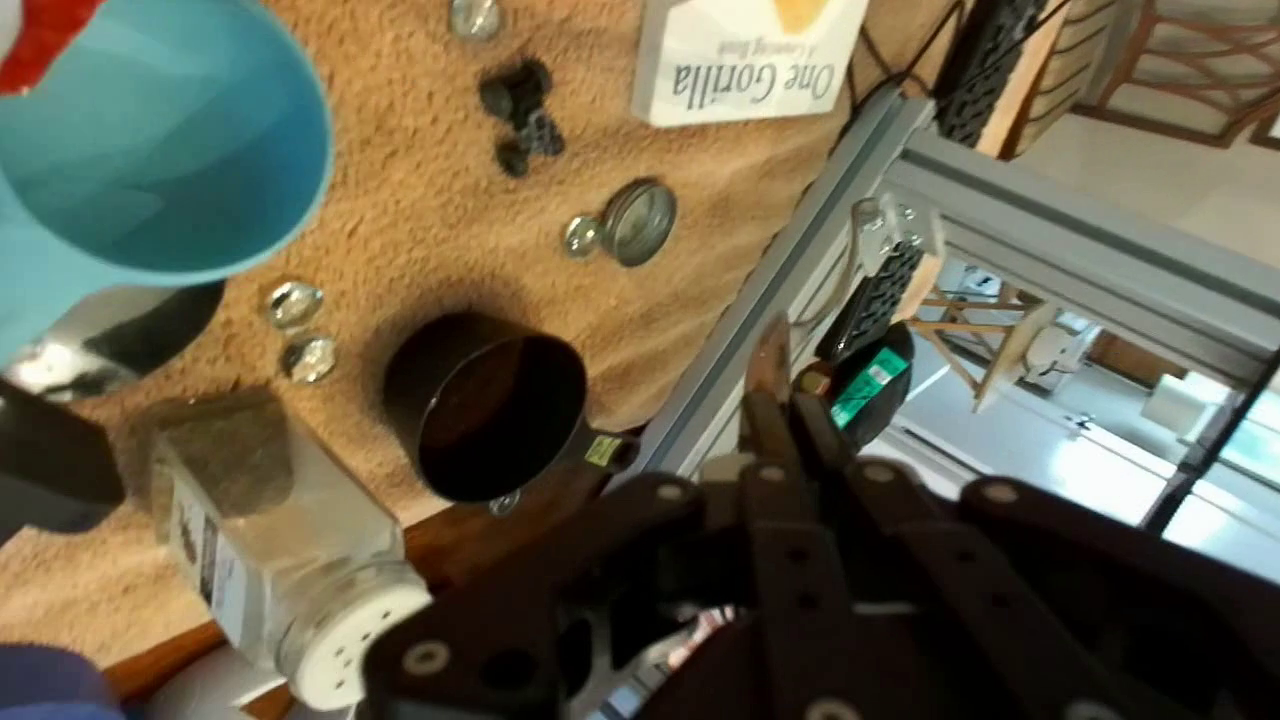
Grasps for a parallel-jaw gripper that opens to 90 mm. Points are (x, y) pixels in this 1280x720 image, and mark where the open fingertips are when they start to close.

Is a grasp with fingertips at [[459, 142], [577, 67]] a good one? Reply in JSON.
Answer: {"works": true}

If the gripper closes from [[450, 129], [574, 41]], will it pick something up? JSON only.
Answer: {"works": true}

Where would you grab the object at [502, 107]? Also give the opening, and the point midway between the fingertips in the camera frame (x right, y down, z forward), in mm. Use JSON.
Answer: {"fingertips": [[457, 177], [583, 66]], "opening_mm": 68, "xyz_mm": [-46, -91, 274]}

